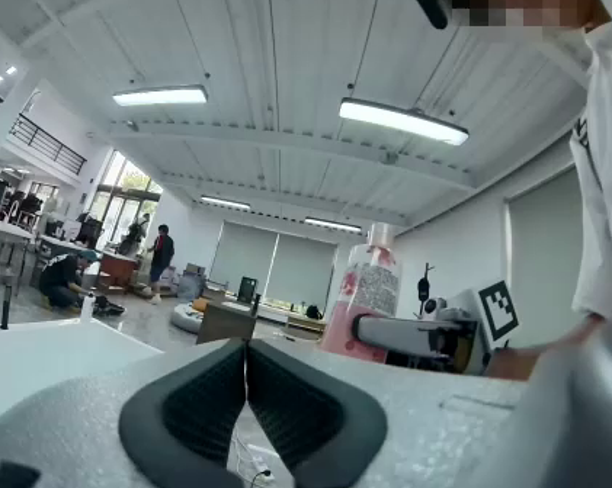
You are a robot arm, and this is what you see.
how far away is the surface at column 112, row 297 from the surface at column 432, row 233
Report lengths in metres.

6.03 m

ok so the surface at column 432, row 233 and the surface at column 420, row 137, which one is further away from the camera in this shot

the surface at column 432, row 233

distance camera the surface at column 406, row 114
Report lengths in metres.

1.68 m

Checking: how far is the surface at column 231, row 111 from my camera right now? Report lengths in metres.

2.26 m

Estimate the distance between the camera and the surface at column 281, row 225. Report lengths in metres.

5.85 m

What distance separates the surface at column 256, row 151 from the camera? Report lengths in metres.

3.09 m

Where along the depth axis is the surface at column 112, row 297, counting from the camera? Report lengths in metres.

2.91 m

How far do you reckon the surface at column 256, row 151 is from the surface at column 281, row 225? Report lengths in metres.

2.90 m

